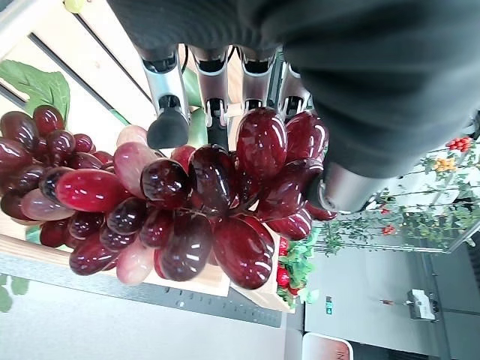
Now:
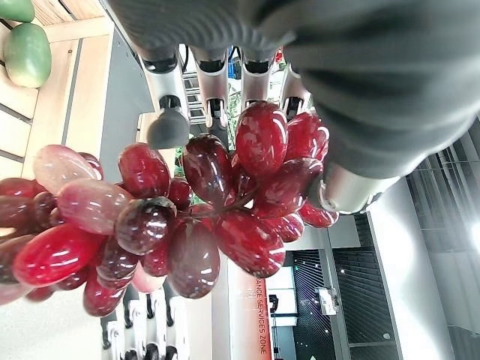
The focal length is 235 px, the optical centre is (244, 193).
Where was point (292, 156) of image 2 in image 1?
moved
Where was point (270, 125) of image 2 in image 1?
moved
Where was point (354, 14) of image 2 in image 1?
on the gripper
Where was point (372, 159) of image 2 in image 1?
on the gripper
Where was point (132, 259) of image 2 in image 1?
on the gripper
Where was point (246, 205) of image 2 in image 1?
moved
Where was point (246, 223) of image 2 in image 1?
moved
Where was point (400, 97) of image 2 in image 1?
on the gripper
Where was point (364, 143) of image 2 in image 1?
on the gripper
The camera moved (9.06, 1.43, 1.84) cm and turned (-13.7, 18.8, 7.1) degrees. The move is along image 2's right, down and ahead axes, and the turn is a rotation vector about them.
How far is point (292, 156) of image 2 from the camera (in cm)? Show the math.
Same point in image 1: it moved, so can't triangulate
Depth ≈ 12.1 cm
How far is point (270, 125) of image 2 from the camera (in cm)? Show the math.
Same point in image 1: it moved, so can't triangulate
Depth ≈ 9.8 cm
